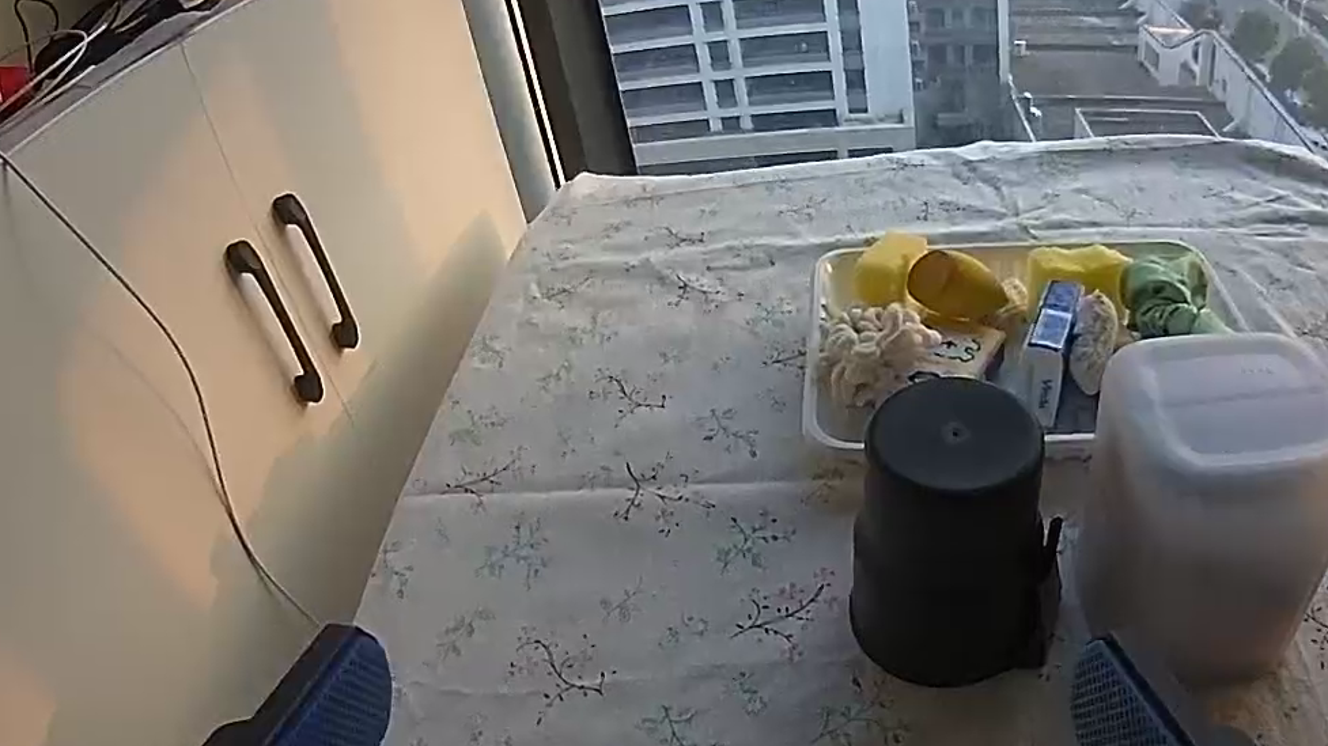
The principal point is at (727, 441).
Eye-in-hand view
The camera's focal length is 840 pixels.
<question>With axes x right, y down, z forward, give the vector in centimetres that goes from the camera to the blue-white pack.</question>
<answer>(17.2, -2.6, 42.2)</answer>
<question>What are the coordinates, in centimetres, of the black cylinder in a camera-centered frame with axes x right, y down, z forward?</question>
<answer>(8.3, 5.3, 29.7)</answer>
